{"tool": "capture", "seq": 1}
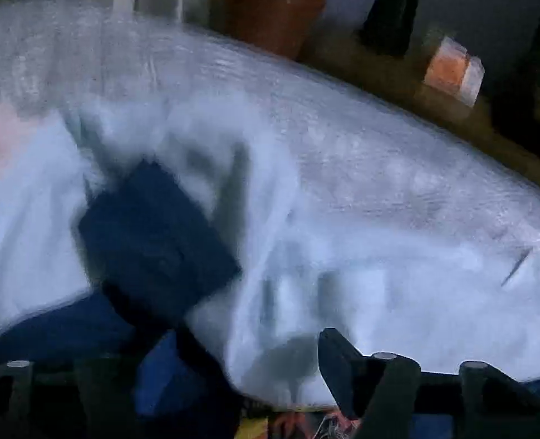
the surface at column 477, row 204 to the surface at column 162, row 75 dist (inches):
13.6
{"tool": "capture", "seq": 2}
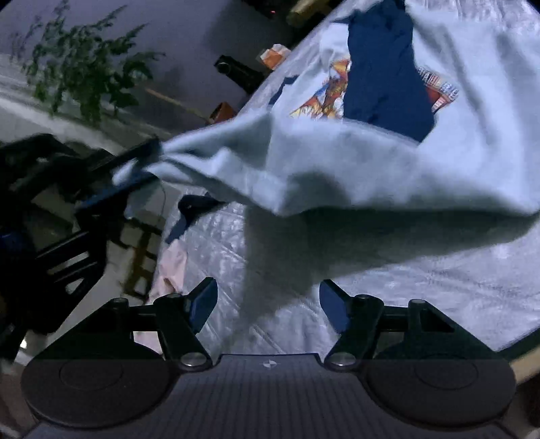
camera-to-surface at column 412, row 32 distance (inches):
7.7
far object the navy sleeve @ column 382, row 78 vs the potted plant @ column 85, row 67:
potted plant
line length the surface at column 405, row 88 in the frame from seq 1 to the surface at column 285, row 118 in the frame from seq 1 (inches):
25.7
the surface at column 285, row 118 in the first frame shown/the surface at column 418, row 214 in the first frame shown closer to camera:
surface at column 418, row 214 in the first frame shown
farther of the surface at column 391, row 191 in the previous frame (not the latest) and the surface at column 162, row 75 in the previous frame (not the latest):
surface at column 162, row 75 in the previous frame (not the latest)
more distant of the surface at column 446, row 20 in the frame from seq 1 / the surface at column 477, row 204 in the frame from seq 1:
surface at column 446, row 20 in the frame from seq 1
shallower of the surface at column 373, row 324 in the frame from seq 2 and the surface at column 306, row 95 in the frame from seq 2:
surface at column 373, row 324 in the frame from seq 2
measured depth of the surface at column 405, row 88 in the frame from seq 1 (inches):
36.5
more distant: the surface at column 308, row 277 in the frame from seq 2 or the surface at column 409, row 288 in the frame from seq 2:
surface at column 308, row 277 in the frame from seq 2
